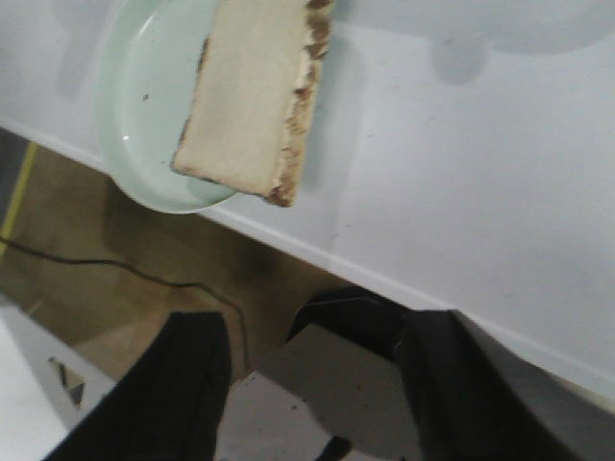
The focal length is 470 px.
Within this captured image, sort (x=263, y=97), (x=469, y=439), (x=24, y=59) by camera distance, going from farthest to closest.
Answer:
(x=24, y=59)
(x=263, y=97)
(x=469, y=439)

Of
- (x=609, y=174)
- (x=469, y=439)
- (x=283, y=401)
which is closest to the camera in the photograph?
(x=469, y=439)

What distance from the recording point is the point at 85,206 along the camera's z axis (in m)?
1.624

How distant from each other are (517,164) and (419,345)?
173 millimetres

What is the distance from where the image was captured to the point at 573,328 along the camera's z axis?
217 millimetres

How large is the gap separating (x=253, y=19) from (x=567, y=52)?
16.5cm

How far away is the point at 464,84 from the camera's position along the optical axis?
0.834ft

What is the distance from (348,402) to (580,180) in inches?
22.96

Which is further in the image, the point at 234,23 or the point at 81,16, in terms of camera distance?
the point at 81,16

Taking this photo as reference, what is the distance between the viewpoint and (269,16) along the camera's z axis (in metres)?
0.262

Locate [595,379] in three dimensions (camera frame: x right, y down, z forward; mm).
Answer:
(129, 71, 212)

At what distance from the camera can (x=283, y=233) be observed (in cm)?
29.5

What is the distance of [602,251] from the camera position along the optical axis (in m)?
0.216

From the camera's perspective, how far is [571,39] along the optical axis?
23.4cm

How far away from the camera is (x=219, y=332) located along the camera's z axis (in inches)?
4.29

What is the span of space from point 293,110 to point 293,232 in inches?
3.19

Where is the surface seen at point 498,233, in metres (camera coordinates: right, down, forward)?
(0.096, 0.007, 0.237)

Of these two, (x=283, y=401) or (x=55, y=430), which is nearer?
(x=55, y=430)

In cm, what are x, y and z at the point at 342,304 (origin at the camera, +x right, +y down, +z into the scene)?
(8.2, 18.3, 101.4)

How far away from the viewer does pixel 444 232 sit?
24.8 cm

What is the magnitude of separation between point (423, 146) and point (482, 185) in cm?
3.8

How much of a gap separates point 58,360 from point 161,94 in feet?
0.981

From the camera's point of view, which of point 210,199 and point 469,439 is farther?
point 210,199
